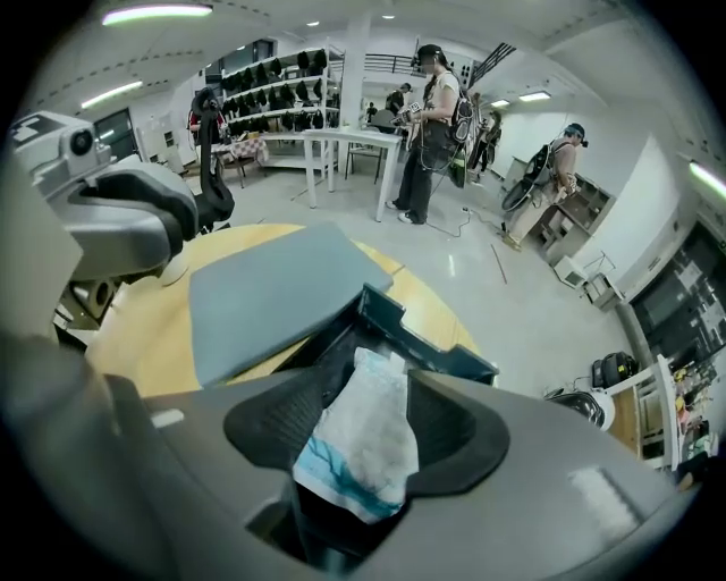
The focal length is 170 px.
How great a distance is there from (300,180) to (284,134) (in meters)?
0.74

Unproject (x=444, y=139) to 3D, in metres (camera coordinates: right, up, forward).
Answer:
(0.644, 1.220, 1.093)

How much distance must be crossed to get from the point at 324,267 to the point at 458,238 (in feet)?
6.11

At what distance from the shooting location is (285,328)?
0.486 ft

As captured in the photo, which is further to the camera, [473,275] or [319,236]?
[473,275]

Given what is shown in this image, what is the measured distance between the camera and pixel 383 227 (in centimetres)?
163.1

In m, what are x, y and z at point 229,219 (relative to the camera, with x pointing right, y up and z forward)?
(-1.556, 0.754, 1.575)

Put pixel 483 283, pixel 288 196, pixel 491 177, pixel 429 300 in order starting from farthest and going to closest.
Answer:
pixel 491 177, pixel 288 196, pixel 483 283, pixel 429 300

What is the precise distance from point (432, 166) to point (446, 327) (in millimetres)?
1653

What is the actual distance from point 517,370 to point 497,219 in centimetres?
229.4

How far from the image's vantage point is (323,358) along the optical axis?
0.499ft

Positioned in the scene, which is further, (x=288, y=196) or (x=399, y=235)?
(x=288, y=196)

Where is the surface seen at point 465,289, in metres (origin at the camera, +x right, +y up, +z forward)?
(0.784, -0.033, 1.248)

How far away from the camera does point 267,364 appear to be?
13.3 centimetres

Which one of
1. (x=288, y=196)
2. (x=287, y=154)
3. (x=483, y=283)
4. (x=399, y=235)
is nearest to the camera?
(x=483, y=283)

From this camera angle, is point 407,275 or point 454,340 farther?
point 407,275

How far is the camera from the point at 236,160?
184.7 cm

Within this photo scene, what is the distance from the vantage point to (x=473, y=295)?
4.014 ft

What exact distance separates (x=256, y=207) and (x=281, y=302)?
7.234ft

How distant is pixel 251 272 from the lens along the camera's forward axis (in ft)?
0.59

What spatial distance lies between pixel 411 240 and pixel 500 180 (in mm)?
4885

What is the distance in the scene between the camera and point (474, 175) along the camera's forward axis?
3126 mm

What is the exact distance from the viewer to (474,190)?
2824 millimetres
